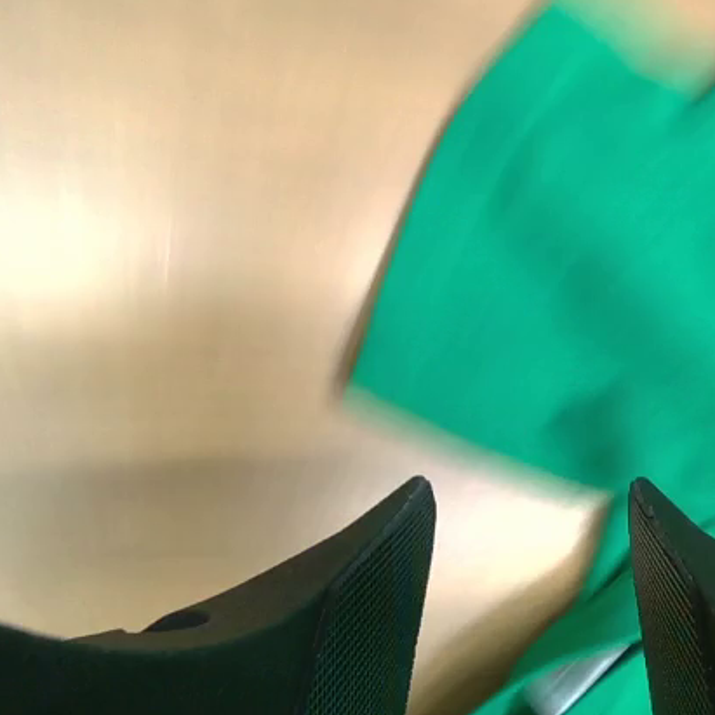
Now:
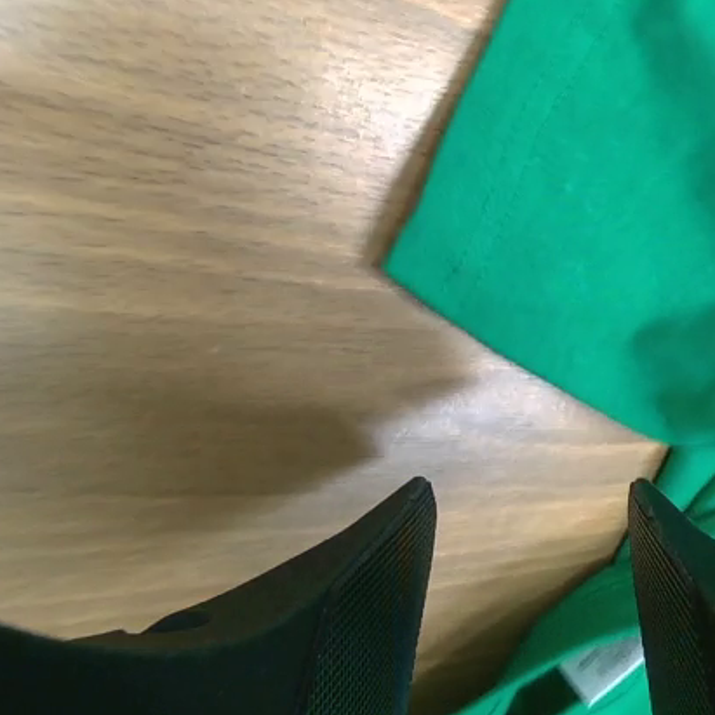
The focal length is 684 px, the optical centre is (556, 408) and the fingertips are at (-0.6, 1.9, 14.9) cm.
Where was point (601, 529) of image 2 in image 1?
[551, 588]
